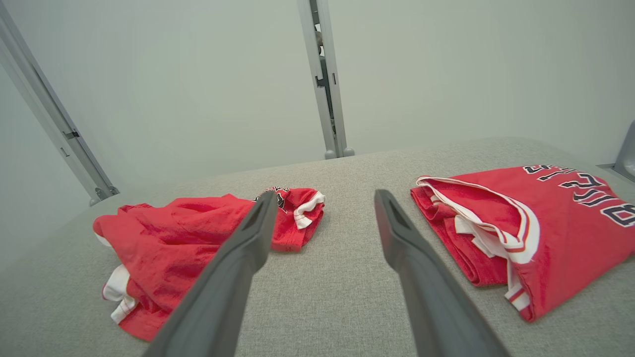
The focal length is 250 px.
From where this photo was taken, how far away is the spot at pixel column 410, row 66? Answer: Depth: 75.4 cm.
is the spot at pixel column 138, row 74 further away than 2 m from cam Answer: no
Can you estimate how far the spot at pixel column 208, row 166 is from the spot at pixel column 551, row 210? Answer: Around 102.3 cm.
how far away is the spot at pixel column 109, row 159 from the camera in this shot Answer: Roughly 101.0 cm from the viewpoint.
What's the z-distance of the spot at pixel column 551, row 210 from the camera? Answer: About 25.0 cm.
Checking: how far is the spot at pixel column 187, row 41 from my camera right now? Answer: 77.4 cm, roughly.
